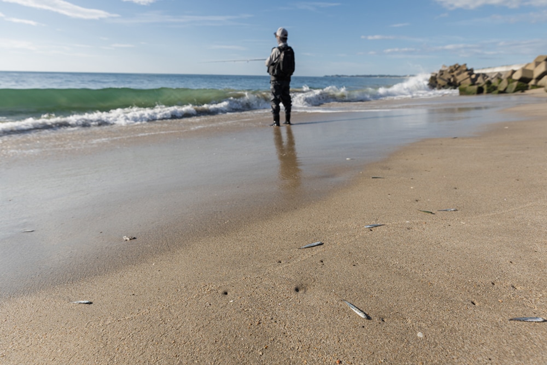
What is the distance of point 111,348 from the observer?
137cm

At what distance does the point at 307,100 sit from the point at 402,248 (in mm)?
15107

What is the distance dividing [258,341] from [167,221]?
1490 mm

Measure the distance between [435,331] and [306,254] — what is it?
2.65 feet

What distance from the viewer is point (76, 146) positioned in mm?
6070

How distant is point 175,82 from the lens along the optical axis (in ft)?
147

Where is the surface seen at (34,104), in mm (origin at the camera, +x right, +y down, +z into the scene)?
(-8274, -2711, 12641)

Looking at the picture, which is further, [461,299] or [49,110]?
[49,110]

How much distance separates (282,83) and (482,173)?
229 inches

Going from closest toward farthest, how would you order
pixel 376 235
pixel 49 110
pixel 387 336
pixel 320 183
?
pixel 387 336, pixel 376 235, pixel 320 183, pixel 49 110

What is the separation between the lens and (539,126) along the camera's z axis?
618cm

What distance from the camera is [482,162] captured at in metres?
3.94

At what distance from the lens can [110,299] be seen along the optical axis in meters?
1.70

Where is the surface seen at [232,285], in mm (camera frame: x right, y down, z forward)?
(-200, 498, 1766)

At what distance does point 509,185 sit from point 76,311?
3.23 meters

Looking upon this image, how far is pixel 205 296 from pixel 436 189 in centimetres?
226

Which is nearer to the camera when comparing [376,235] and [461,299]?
[461,299]

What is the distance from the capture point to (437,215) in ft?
8.24

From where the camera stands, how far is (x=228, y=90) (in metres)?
20.5

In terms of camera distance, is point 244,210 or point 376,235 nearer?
point 376,235

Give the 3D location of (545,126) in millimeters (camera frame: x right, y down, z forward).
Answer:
(4610, -956, 6191)

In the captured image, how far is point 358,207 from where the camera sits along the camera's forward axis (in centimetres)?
276

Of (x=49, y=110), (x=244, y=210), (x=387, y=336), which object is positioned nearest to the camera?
(x=387, y=336)
